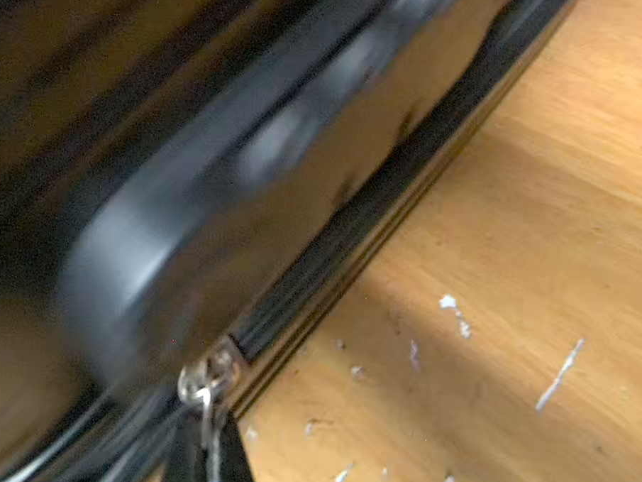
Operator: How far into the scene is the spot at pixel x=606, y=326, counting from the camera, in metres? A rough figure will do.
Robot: 0.22 metres
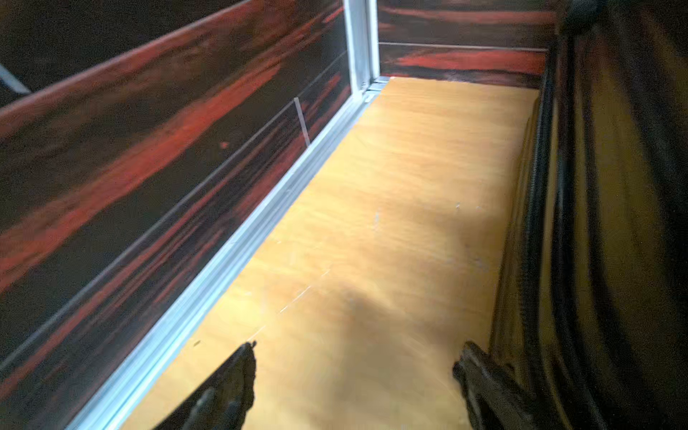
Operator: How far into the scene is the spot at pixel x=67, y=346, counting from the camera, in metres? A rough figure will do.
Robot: 0.18 metres
